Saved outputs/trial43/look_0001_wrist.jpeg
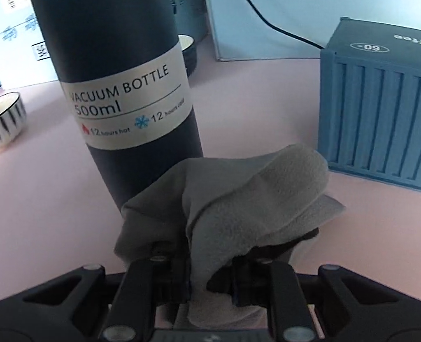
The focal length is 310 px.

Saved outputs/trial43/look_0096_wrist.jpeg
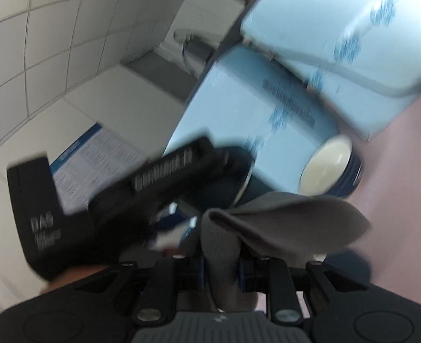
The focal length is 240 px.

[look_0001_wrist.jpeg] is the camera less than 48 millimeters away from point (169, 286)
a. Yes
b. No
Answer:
b. No
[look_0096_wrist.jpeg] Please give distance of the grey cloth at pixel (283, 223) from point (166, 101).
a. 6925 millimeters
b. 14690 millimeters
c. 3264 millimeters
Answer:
c. 3264 millimeters
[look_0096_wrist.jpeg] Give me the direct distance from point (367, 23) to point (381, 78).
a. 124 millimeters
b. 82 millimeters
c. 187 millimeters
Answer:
b. 82 millimeters
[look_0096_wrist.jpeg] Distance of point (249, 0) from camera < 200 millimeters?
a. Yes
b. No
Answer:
b. No
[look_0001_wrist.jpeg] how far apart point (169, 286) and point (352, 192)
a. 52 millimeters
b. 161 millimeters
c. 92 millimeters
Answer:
b. 161 millimeters
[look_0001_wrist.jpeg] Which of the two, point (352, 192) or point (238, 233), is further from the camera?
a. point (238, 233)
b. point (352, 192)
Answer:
b. point (352, 192)
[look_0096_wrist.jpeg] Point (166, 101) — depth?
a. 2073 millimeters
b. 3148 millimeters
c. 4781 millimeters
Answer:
b. 3148 millimeters
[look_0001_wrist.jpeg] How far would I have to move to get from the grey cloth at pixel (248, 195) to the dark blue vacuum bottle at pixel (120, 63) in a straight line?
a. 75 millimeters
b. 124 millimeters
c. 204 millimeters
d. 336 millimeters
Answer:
a. 75 millimeters
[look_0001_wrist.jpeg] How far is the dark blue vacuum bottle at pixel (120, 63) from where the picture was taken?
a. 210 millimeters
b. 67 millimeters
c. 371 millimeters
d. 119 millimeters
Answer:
d. 119 millimeters
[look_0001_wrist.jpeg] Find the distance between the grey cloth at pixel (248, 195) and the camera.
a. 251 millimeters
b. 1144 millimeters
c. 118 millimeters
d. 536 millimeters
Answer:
c. 118 millimeters
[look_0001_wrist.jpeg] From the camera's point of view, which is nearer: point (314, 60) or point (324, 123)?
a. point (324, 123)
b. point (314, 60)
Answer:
a. point (324, 123)
